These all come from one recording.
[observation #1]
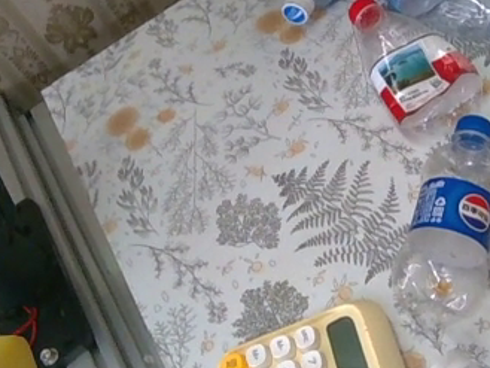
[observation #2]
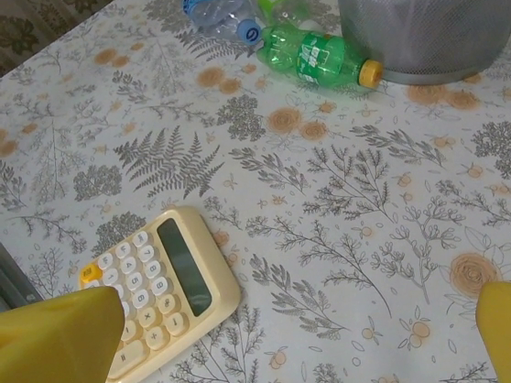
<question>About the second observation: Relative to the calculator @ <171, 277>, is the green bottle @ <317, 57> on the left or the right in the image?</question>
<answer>Right.</answer>
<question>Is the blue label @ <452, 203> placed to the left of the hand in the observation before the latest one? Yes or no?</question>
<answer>No.</answer>
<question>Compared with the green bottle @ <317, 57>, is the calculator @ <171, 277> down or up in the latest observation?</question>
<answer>Down.</answer>
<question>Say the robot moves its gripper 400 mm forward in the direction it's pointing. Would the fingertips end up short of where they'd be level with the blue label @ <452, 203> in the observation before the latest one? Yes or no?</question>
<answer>No.</answer>
